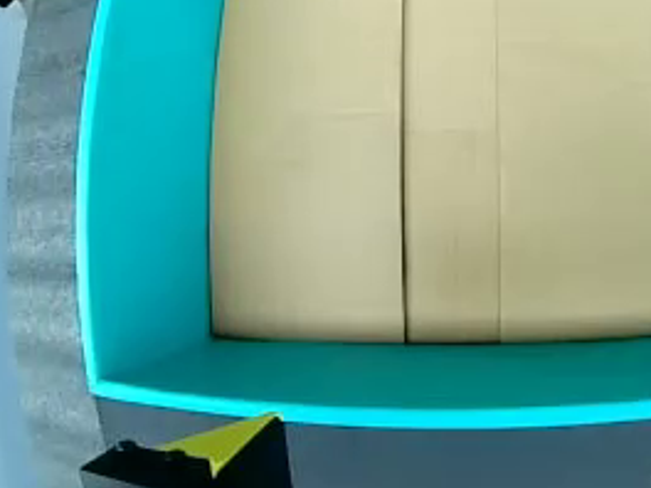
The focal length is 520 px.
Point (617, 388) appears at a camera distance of 205 millimeters.
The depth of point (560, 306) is 315 millimeters.
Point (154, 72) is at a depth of 306 millimeters.
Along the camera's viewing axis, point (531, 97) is 316 millimeters out.
